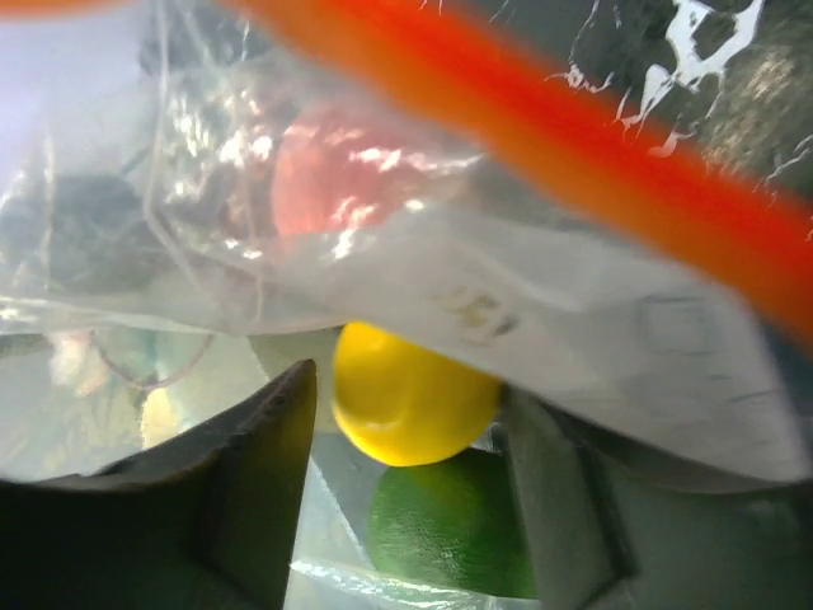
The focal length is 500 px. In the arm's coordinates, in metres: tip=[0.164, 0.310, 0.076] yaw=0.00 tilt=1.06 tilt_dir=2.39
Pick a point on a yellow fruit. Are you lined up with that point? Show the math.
Yellow fruit: at (419, 413)
Where the gripper would land if it went straight down: (405, 375)
Offset right in the picture ≈ 0.010 m
Offset up in the picture ≈ -0.008 m
Picture right, in the arm's axes = (cos(yaw), sin(yaw)) = (cos(0.00), sin(0.00)) = (1.000, 0.000)
Picture up, in the arm's axes = (-sin(yaw), cos(yaw)) = (0.000, 1.000)
Move = offset right × picture right + offset up × picture up = 0.010 × (1.000, 0.000) + (-0.008) × (0.000, 1.000) = (0.010, -0.008) m
New position = tip + move = (0.164, 0.310) + (0.010, -0.008) = (0.174, 0.302) m
Length of the move = √(0.010² + (-0.008)²) = 0.013 m
Lined up (within 0.02 m)? 0.013 < 0.02, so yes
